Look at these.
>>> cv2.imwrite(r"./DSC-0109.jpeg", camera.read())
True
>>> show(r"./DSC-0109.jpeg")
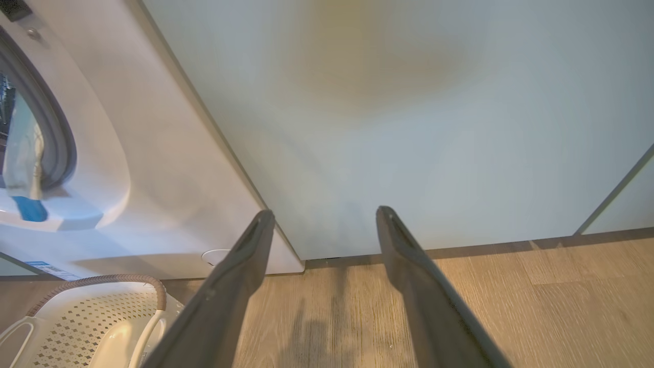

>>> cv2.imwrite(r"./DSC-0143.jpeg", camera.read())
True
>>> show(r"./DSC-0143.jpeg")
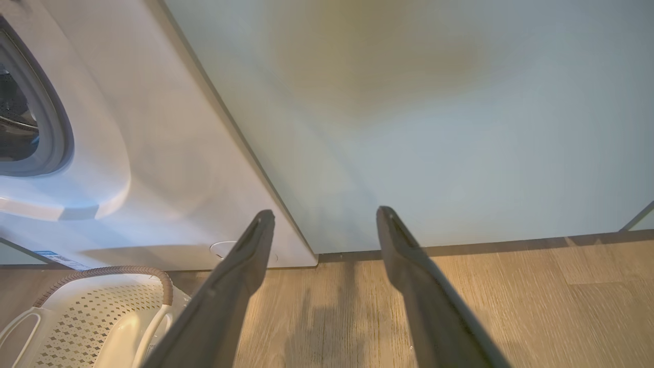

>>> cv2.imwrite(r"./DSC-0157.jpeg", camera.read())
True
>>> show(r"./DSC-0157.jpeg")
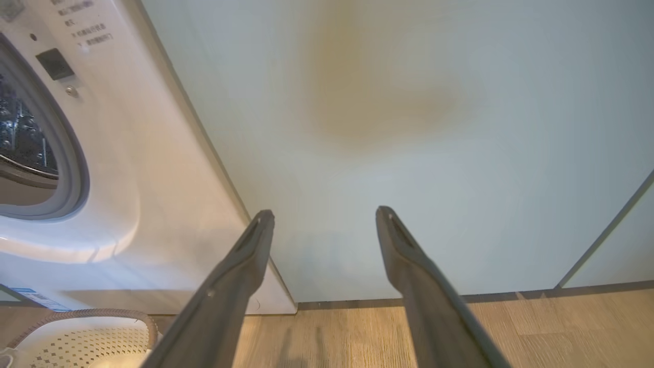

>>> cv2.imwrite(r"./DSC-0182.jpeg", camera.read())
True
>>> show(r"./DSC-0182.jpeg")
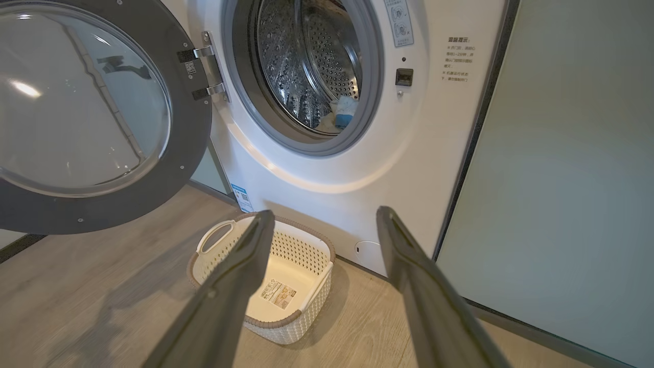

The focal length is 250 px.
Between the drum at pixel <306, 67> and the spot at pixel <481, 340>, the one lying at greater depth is the drum at pixel <306, 67>.
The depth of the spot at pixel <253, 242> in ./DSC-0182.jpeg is 0.084 m.
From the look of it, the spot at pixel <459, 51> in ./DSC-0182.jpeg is 0.270 m from the camera.
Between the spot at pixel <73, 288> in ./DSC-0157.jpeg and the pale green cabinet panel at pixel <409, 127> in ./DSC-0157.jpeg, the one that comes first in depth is the pale green cabinet panel at pixel <409, 127> in ./DSC-0157.jpeg.
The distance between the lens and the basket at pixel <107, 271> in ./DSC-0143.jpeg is 0.391 m.
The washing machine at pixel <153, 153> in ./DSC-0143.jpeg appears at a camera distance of 0.237 m.
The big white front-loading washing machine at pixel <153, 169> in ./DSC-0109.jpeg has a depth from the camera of 0.263 m.
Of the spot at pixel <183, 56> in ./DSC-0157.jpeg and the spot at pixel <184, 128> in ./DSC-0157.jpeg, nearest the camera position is the spot at pixel <183, 56> in ./DSC-0157.jpeg.
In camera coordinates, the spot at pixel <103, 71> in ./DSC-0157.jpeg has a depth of 0.178 m.
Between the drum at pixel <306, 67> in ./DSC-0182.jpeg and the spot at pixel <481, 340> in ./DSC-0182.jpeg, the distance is 0.714 m.
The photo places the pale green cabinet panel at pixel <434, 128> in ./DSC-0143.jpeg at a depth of 0.206 m.
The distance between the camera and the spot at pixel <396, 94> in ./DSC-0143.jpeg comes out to 0.183 m.
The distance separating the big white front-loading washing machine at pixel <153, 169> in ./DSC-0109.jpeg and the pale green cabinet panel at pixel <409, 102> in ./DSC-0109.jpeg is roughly 0.264 m.
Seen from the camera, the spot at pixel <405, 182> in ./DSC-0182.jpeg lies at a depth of 0.411 m.
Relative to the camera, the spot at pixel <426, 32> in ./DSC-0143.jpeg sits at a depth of 0.151 m.
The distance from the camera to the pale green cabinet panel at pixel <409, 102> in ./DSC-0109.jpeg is 0.207 m.
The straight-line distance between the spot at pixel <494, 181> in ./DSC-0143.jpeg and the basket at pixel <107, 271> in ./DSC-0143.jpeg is 0.562 m.
